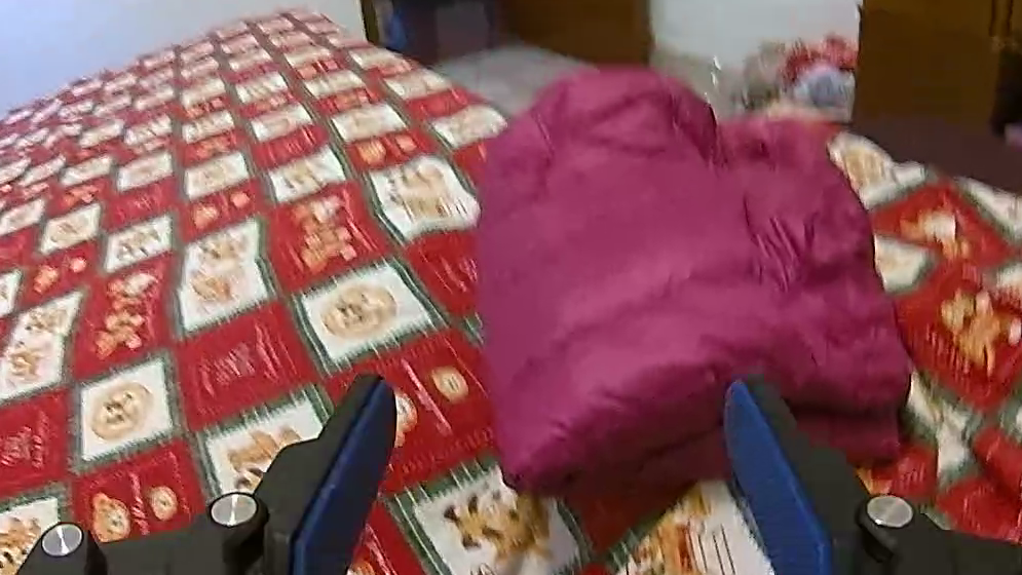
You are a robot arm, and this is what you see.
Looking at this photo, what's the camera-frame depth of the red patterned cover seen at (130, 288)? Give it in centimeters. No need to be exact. Approximately 42 centimeters.
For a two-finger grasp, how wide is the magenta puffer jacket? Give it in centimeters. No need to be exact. Approximately 18 centimeters.
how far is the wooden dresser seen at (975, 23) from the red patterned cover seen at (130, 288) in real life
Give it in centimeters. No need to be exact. Approximately 118 centimeters.
